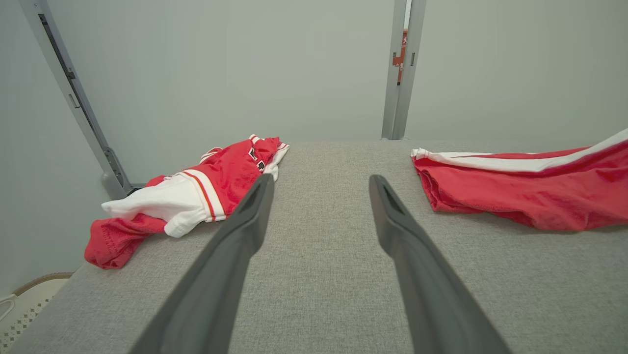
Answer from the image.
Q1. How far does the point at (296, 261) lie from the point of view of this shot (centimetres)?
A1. Close to 23.7 centimetres.

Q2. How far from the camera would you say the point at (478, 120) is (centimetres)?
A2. The camera is 74.8 centimetres from the point at (478, 120).

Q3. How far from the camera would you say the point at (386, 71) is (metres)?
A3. Close to 0.692 metres.

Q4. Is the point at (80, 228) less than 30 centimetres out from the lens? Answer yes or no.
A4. No.

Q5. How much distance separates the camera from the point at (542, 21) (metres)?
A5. Close to 0.605 metres.

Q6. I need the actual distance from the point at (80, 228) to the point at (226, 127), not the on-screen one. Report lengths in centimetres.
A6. It comes to 46.7 centimetres.

